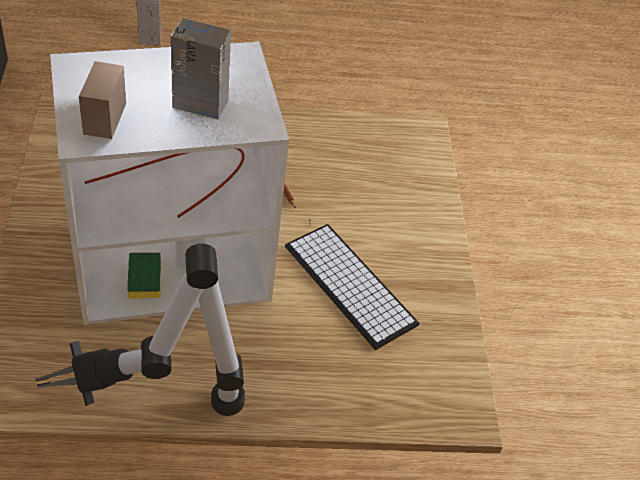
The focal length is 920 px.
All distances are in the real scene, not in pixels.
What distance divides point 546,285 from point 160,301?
4.971 ft

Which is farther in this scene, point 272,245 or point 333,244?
point 333,244

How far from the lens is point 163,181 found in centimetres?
199.4

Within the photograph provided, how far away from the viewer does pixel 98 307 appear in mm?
2063

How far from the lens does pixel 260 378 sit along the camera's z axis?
1.999 metres

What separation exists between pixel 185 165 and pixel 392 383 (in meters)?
0.660

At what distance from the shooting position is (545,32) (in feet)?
13.357

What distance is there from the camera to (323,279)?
7.146 feet

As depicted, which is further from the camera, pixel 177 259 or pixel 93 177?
pixel 177 259

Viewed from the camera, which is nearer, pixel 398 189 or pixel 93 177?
pixel 93 177

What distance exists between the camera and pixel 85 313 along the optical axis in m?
2.012

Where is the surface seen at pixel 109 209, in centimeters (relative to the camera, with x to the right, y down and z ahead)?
(-43.9, -6.4, 192.5)

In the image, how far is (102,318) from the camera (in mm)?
2044

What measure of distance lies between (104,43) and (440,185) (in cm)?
184.2

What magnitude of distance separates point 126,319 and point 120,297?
56 mm

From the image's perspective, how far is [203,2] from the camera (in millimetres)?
3954

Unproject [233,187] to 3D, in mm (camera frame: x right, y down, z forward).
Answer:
(-188, -114, 2004)
